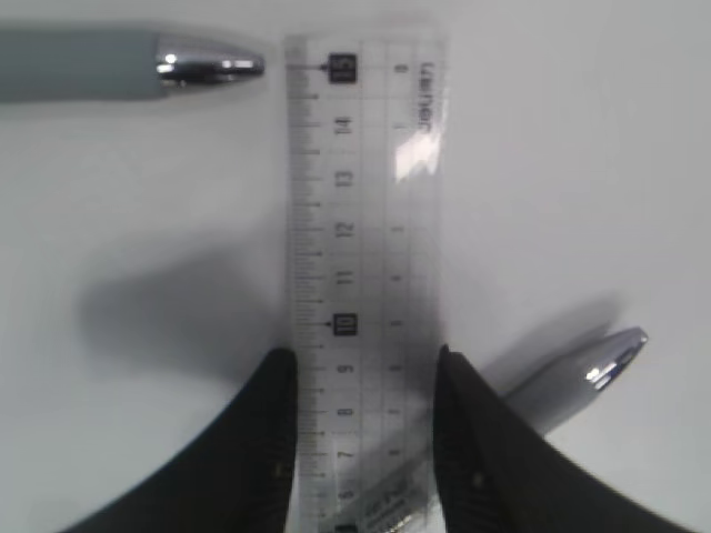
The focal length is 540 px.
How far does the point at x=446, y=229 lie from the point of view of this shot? 10.9 centimeters
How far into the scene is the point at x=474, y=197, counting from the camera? 10.9 centimeters
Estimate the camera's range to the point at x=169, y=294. 10.8 centimeters
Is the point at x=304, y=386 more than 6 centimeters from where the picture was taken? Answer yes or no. Yes
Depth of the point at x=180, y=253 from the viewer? 10.6 centimeters
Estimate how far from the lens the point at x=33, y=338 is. 10.8 centimeters
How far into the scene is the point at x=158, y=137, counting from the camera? 9.7 centimeters
